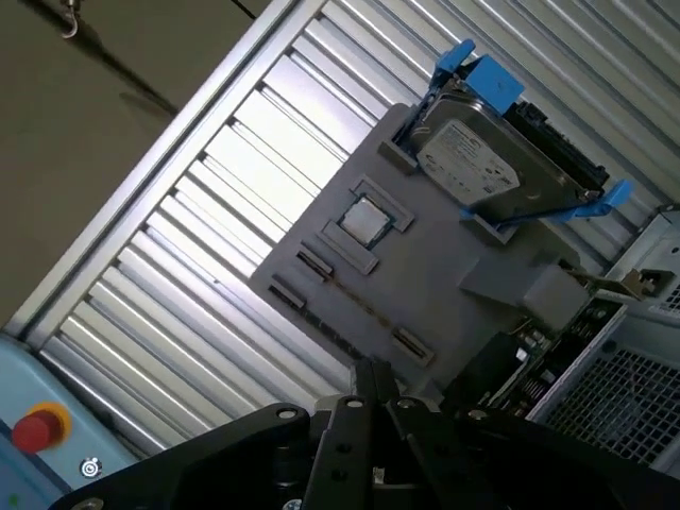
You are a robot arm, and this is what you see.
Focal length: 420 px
Out of the surface at (133, 384) and the surface at (12, 99), which is closer in?
Answer:
The surface at (133, 384).
Find the distance between the surface at (595, 243) and the camera. Roughly is fine.
Answer:
37 cm.
At what distance from the camera does the surface at (403, 87) appear? Roughly is fine.
Answer:
36 cm.
Checking: how far is the surface at (641, 149) from my camera right now? Roughly is fine.
Answer:
37 cm.
For this image, is the surface at (18, 372) less than 52 cm away from the camera? (Y/N)
Answer:
Y.
